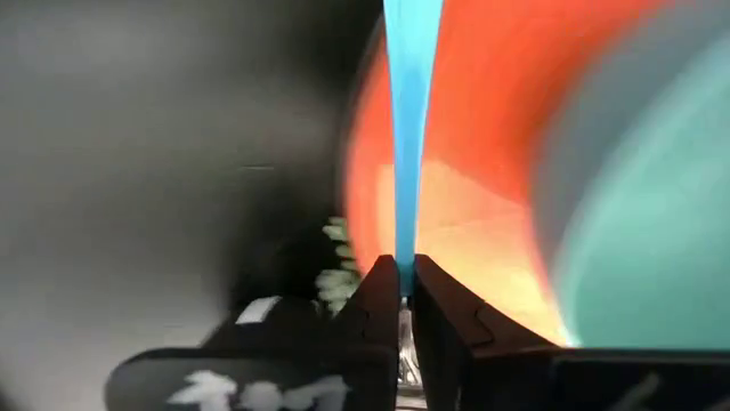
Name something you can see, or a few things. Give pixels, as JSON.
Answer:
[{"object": "teal utensil", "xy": [407, 127]}]

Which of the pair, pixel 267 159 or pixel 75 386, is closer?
pixel 267 159

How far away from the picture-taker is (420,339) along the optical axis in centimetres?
8.4

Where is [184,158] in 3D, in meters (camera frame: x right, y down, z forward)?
(-0.081, -0.022, 0.162)

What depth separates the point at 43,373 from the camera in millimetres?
235

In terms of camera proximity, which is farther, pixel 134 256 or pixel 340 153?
pixel 134 256

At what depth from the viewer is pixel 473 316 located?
2.64 inches

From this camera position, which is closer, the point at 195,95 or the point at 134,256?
the point at 195,95

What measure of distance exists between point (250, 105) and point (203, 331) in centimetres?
15.0

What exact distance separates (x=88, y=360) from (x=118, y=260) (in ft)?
0.30

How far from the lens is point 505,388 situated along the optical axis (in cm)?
4.5

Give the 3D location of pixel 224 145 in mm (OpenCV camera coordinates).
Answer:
(-62, -27, 161)

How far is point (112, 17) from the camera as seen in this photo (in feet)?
0.43

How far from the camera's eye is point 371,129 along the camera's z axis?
0.16m

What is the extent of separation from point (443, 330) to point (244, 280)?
16.2 centimetres

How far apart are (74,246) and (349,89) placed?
0.522 feet

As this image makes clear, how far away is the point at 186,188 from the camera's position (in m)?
0.17

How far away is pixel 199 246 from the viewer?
190 millimetres
